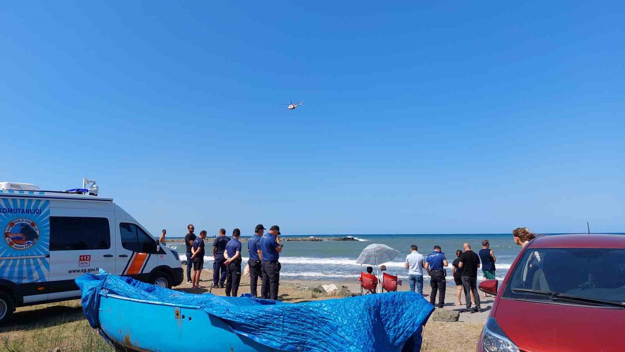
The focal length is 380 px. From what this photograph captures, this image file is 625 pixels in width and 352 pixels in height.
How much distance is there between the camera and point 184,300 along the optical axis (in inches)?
190

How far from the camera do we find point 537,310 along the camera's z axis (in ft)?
11.1

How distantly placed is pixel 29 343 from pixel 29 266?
6.00ft

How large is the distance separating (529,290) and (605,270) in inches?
32.3

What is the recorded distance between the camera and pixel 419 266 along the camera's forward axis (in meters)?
10.9

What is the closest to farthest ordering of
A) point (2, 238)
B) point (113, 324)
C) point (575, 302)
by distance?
point (575, 302)
point (113, 324)
point (2, 238)

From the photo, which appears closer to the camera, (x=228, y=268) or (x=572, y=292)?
(x=572, y=292)

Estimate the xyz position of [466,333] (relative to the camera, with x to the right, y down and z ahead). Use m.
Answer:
(2.82, 2.88, 6.96)

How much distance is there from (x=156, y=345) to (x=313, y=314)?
216 centimetres

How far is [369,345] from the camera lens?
11.4 feet

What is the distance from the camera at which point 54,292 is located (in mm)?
7578

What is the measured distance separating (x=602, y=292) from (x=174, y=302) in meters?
4.52

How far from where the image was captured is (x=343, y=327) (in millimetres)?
3602

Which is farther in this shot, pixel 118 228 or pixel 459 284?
pixel 459 284

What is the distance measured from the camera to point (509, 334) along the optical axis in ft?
10.3

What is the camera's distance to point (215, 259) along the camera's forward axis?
11984 millimetres

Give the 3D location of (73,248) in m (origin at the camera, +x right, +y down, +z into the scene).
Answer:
(-4.99, 1.51, 7.95)

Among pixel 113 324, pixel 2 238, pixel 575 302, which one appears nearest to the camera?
pixel 575 302

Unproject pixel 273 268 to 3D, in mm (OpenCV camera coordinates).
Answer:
(-890, 2099, 8633)

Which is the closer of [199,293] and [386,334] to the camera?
[386,334]

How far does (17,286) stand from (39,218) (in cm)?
131

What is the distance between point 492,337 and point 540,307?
597 millimetres

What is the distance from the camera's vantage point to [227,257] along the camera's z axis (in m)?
9.70
